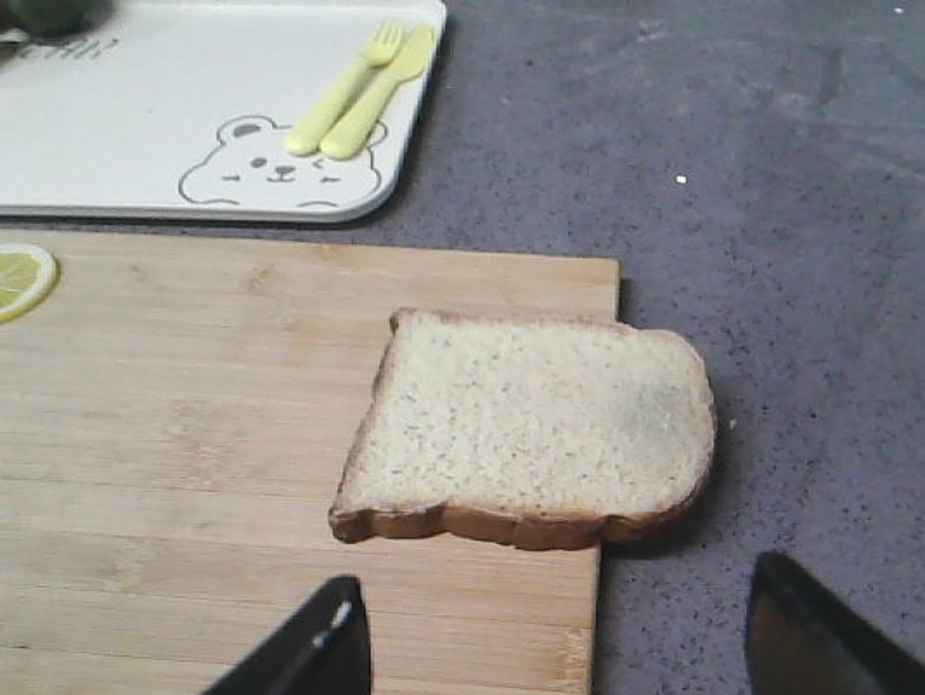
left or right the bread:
Left
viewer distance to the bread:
13 inches
